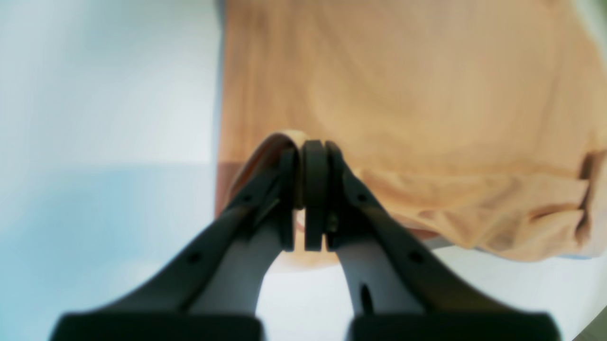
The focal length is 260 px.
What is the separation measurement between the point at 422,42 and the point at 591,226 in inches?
12.06

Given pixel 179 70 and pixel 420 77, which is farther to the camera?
pixel 420 77

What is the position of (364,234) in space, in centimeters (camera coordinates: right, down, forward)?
(1.7, 1.9, 7.7)

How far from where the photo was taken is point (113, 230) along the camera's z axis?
14.2 centimetres

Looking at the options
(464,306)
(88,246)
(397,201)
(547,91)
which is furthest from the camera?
(547,91)

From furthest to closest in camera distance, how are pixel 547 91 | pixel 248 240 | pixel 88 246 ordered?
pixel 547 91 > pixel 88 246 > pixel 248 240

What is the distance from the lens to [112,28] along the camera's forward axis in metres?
0.149

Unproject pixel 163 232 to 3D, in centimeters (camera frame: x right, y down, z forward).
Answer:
(-8.5, 3.5, 15.0)

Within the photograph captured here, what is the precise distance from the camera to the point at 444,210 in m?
0.234

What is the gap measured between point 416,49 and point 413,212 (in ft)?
0.493

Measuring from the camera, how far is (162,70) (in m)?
0.157

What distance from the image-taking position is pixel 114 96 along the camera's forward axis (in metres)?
0.146

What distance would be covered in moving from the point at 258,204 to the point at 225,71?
12.4cm

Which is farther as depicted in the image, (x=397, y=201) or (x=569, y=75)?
(x=569, y=75)

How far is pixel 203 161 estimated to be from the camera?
0.161 meters

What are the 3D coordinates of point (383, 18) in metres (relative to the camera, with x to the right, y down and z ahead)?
(0.067, -0.137, 0.228)

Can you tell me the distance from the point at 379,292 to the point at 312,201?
0.037m

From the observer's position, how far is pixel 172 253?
0.495 ft

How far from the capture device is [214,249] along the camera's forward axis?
0.065 m

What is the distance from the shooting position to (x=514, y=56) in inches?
11.37

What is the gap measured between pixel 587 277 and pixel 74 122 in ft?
1.749

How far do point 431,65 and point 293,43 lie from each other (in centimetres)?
13.8

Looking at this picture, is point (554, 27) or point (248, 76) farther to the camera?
point (554, 27)
